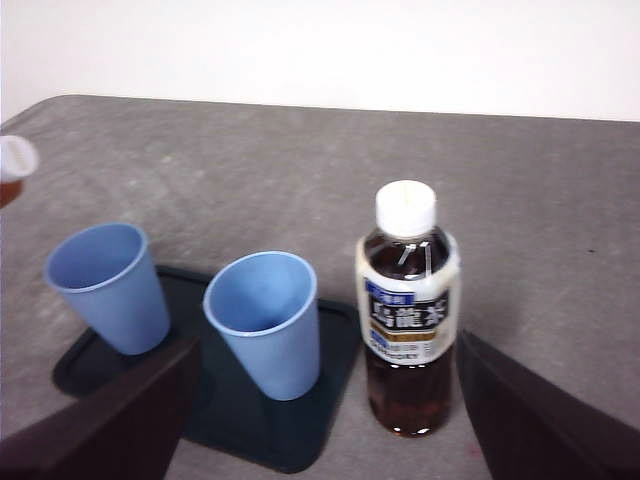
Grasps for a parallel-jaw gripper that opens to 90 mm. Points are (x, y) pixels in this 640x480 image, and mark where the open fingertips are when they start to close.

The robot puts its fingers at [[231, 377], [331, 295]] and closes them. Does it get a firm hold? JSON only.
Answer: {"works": true}

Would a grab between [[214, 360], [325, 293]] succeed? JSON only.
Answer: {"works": true}

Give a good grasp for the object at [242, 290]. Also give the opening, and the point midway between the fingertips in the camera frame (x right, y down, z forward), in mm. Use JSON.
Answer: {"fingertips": [[205, 340], [321, 292]], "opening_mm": 87, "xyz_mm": [-43, 54, 315]}

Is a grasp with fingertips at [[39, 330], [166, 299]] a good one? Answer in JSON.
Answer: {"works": false, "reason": "slips"}

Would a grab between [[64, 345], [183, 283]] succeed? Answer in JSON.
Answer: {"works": false, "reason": "slips"}

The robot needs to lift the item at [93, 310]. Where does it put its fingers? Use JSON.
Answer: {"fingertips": [[49, 304], [160, 253]]}

